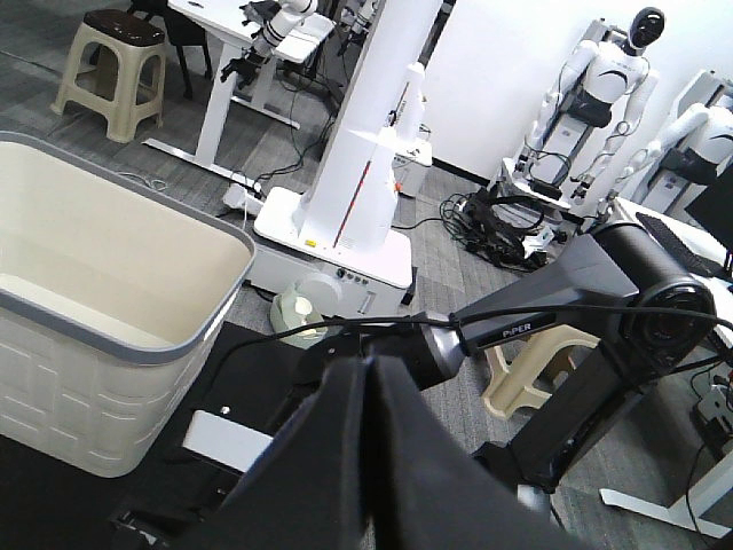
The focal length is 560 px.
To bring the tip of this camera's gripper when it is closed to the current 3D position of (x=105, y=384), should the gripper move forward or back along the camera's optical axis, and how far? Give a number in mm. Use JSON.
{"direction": "forward", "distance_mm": 401}

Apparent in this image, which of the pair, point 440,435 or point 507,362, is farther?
point 507,362

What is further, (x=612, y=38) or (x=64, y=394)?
(x=612, y=38)

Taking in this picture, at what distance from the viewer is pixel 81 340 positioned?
49.8 centimetres

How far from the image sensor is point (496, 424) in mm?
2103

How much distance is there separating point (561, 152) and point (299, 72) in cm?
190.4

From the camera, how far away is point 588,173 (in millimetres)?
3814

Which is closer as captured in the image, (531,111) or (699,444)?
(699,444)

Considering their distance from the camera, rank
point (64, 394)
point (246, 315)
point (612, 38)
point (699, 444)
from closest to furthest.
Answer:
point (64, 394) → point (246, 315) → point (699, 444) → point (612, 38)

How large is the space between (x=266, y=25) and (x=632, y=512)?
1966mm

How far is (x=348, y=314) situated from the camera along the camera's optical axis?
2.126 meters

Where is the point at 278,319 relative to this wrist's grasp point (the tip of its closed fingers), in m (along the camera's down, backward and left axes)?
(0.205, -1.815, 0.293)

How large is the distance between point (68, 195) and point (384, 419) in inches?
28.87

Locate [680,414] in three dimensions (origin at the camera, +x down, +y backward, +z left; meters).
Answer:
(0.753, -2.616, -1.450)

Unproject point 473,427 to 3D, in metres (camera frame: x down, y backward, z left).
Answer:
(0.639, -2.037, -0.392)

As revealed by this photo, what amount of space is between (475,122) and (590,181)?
2.858 ft

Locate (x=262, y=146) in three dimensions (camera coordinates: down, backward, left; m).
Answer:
(-0.586, -3.195, 0.573)

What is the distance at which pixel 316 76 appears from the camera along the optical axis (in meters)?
4.083

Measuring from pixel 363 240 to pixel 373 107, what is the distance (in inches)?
19.40

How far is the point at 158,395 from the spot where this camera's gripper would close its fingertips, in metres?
0.484

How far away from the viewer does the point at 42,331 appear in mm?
505

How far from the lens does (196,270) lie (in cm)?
72.6

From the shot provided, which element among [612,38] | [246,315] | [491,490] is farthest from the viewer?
[612,38]

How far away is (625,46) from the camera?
129.01 inches

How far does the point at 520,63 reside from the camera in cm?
361.0

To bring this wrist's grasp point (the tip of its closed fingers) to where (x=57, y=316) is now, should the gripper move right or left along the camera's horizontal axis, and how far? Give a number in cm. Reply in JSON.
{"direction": "left", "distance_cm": 26.4}

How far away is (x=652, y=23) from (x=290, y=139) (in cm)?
211.8
